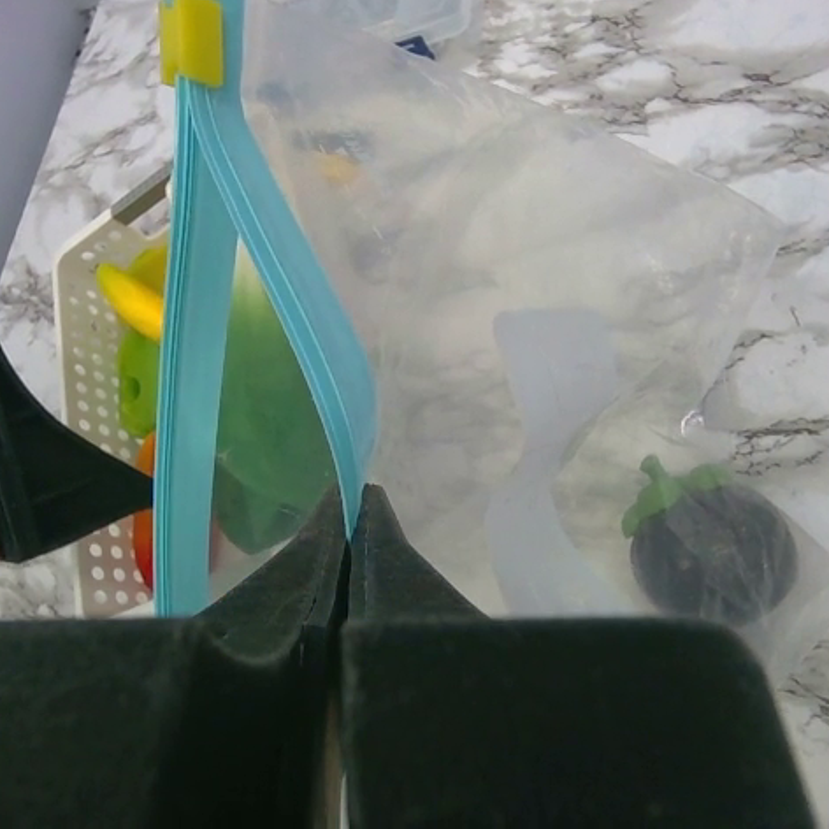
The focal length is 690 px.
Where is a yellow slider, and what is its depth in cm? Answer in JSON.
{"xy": [192, 39], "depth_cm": 11.6}
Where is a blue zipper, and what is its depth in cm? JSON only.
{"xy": [197, 338], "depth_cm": 13.9}
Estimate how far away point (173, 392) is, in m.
0.142
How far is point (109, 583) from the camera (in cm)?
42.3
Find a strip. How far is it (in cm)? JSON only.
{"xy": [350, 499], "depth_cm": 12.0}
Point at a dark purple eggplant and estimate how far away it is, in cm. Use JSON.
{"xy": [712, 545], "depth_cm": 31.9}
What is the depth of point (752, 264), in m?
0.350
